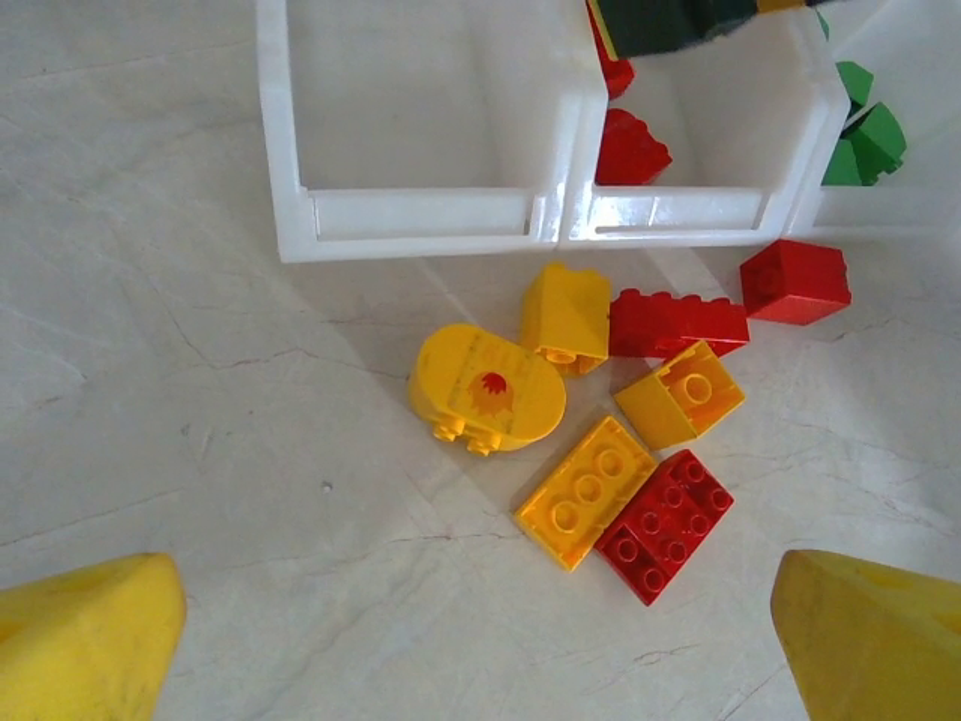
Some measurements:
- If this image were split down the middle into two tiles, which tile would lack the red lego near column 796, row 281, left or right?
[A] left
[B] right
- [A]
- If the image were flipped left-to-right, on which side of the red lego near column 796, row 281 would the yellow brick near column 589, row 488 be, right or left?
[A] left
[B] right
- [B]
